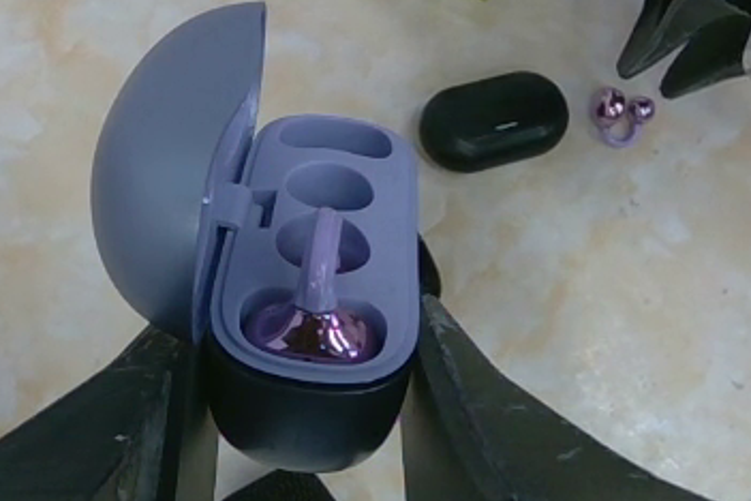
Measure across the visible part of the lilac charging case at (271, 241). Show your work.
Real span ≈ 4.6 cm
Opposite edges: (157, 325), (406, 143)
Span in the image = √((406 − 157)² + (325 − 143)²) = 308 px
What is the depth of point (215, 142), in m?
0.127
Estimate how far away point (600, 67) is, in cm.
43.6
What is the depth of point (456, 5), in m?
0.443
